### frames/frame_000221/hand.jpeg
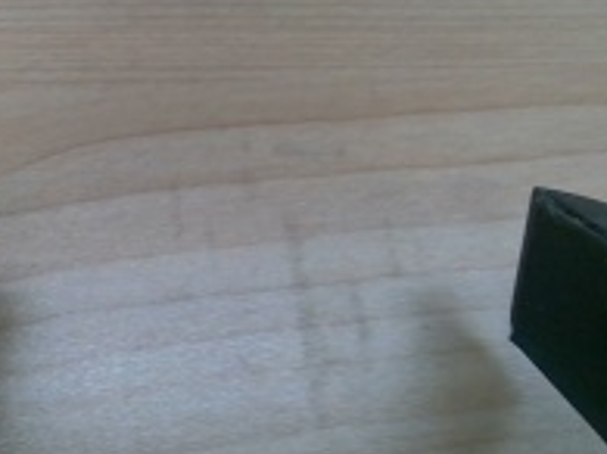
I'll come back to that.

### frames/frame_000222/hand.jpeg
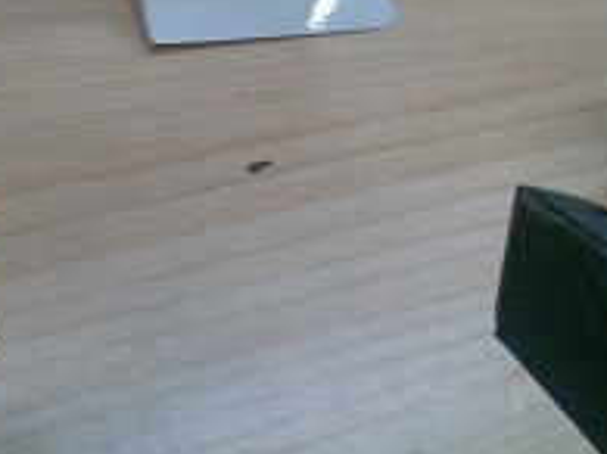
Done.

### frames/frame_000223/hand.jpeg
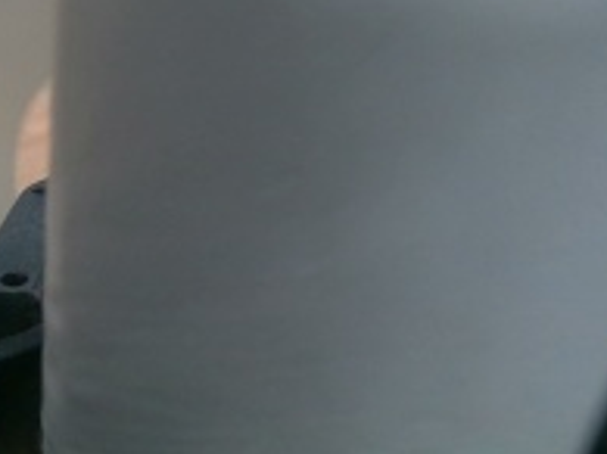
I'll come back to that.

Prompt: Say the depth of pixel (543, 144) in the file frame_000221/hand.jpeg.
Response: about 13.5 centimeters

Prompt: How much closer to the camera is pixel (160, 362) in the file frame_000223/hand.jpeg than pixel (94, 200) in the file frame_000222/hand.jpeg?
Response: 9.8 centimeters

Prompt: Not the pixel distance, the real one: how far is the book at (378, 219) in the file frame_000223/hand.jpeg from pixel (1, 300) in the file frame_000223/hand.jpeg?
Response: about 4.8 centimeters

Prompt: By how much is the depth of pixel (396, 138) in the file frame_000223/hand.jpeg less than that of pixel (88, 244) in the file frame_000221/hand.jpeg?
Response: 5.6 centimeters

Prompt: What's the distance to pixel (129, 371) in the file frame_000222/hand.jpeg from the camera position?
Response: about 13.8 centimeters

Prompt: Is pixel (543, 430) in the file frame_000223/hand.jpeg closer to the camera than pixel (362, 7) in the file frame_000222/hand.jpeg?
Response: yes

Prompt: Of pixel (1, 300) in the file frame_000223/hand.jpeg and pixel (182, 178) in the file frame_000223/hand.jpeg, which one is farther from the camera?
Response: pixel (1, 300) in the file frame_000223/hand.jpeg

